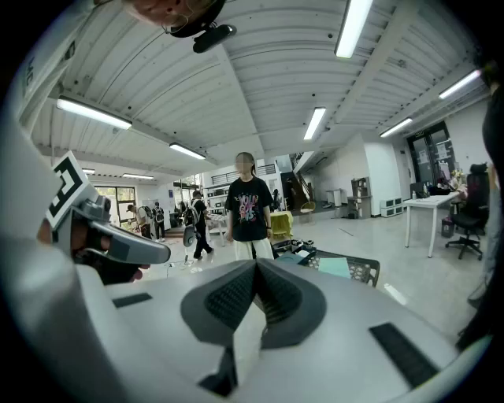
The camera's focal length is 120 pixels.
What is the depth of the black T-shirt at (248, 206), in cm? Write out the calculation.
Physical size: about 60.9 cm
Endpoints: (248, 181), (248, 241)
Size in pixels = 241 - 181 = 60 px
Depth = focal length * physical size / size in pixels = 120 * 60.9 / 60 = 121.8 cm
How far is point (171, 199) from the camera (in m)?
5.773
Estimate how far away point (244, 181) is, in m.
1.205
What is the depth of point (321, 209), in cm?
450.1
